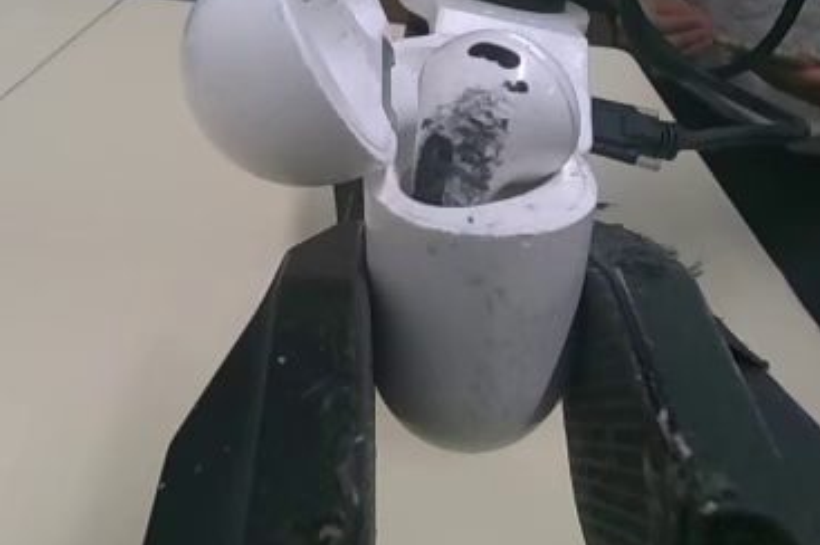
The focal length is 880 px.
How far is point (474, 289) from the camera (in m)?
0.071
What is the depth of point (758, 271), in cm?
40.1
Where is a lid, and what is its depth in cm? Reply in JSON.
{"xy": [284, 39], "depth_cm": 7.0}
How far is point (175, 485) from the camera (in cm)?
6.2
